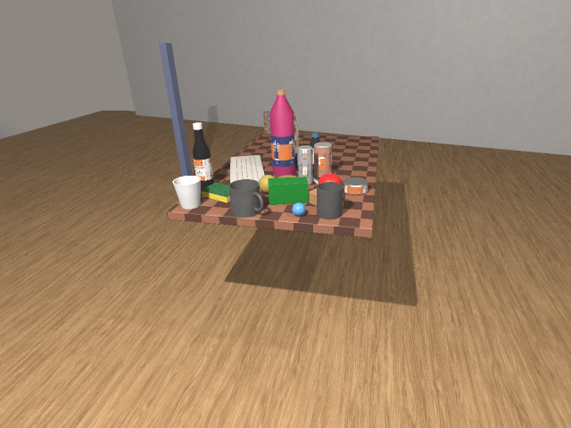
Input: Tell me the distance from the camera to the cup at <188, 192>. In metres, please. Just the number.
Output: 1.11
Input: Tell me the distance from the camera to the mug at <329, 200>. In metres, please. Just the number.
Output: 1.02
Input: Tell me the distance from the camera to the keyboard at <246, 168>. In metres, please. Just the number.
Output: 1.44
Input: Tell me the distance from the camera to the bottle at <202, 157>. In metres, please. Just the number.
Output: 1.22
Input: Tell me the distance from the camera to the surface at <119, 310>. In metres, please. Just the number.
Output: 1.65
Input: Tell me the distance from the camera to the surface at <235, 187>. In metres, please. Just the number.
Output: 1.11
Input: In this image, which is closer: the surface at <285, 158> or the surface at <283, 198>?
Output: surface at <283, 198>
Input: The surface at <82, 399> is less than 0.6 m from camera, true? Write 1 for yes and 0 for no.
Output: 0
